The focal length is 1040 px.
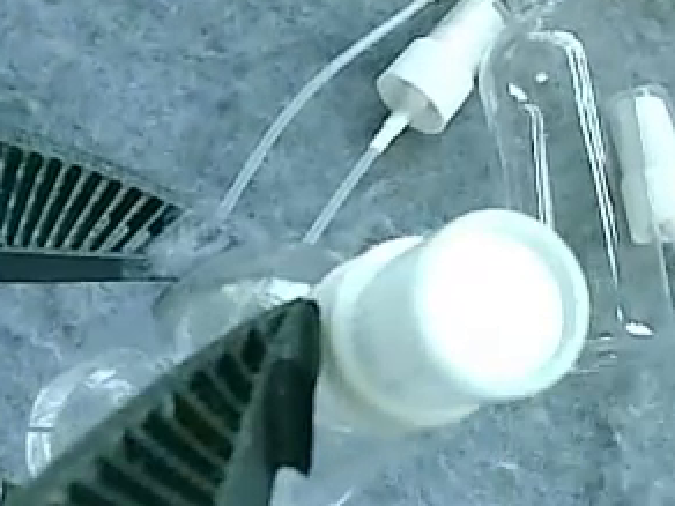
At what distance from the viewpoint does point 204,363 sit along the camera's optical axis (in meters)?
0.116

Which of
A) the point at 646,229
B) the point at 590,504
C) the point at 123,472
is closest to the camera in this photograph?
the point at 123,472

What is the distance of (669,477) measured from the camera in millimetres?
267

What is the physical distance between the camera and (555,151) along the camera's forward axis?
0.293 m

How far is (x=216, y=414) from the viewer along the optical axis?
0.110 meters

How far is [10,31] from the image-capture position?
0.968ft

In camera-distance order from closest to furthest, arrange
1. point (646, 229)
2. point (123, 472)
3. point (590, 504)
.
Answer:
point (123, 472)
point (590, 504)
point (646, 229)

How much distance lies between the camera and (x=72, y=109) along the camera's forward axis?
289 mm

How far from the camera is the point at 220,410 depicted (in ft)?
0.363

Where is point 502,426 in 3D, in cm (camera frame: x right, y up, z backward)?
(4.2, -4.4, -26.9)

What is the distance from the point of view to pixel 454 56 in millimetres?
281

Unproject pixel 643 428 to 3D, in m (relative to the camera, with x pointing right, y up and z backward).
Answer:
(0.079, -0.045, -0.270)

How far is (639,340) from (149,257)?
6.04 inches

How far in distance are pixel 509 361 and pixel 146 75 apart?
0.202 m

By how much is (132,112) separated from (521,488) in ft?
0.471

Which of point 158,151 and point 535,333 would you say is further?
point 158,151

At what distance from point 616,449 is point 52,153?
16.7 centimetres

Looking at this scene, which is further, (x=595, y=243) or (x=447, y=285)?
(x=595, y=243)

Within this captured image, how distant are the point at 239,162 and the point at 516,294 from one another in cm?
18.1

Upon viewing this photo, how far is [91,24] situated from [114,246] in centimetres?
14.7

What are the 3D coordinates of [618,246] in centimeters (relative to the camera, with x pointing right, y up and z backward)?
(7.8, 0.2, -28.5)

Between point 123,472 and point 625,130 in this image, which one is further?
point 625,130

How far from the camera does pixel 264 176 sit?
286mm
